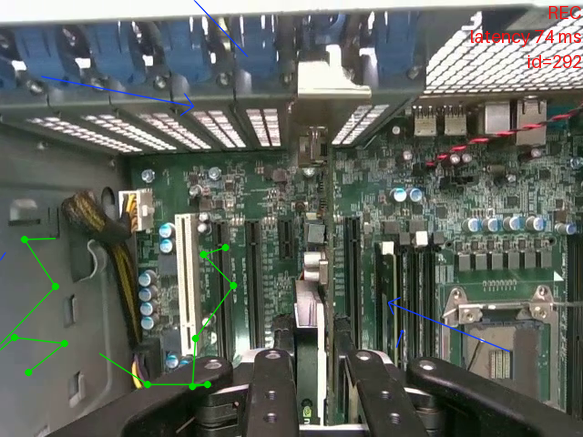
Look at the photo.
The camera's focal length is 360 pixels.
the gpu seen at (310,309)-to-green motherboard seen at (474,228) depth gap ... 8 cm.
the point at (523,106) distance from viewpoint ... 19 cm.
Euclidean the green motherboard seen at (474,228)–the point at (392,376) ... 16 cm.
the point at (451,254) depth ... 23 cm.
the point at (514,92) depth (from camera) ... 19 cm.
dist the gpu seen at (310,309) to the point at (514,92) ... 16 cm.
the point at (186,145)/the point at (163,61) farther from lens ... The point at (186,145).
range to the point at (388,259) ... 20 cm.
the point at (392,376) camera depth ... 9 cm.
